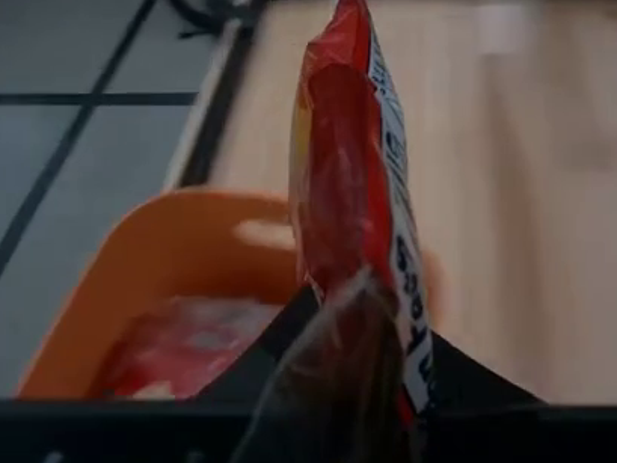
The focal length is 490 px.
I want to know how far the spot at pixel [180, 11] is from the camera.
2.21 meters
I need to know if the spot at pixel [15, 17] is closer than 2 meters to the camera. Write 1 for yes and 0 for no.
0
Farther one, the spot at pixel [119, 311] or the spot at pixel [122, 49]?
the spot at pixel [122, 49]
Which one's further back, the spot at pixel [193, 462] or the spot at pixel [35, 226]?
the spot at pixel [35, 226]
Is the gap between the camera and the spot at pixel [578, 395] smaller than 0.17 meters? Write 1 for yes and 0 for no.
0
